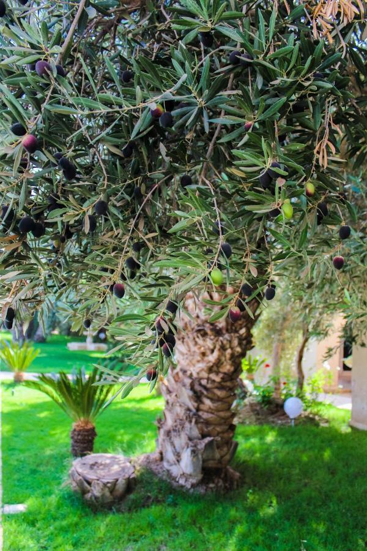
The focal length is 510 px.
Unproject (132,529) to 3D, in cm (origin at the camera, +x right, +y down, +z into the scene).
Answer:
(-44, 218, 433)

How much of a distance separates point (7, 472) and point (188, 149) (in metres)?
5.46

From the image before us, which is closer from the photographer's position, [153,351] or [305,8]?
[153,351]

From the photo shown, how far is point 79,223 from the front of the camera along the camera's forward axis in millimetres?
1663

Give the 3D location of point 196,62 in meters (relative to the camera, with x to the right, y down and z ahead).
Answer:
(0.04, -0.57, 1.35)

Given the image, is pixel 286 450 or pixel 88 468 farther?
pixel 286 450

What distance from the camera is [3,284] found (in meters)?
1.53

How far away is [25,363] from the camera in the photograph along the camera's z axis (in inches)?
474

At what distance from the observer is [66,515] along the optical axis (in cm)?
471

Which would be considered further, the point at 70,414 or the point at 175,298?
the point at 70,414

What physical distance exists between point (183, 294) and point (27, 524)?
3.98 meters

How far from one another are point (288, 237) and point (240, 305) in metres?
0.64

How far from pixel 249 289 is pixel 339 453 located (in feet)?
19.3

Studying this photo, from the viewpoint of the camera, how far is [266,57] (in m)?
1.29

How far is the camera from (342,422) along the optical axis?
28.6 ft

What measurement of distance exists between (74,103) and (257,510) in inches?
174

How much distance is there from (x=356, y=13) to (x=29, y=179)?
1234mm

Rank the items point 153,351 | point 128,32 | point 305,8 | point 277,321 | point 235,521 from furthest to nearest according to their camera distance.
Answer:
point 277,321 → point 235,521 → point 128,32 → point 305,8 → point 153,351

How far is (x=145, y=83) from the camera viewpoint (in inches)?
52.6

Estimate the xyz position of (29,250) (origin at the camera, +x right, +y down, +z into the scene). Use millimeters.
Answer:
(-451, -74, 1478)

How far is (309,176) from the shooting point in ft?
4.97

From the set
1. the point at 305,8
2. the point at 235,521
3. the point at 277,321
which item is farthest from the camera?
the point at 277,321

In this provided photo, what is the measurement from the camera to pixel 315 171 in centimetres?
157
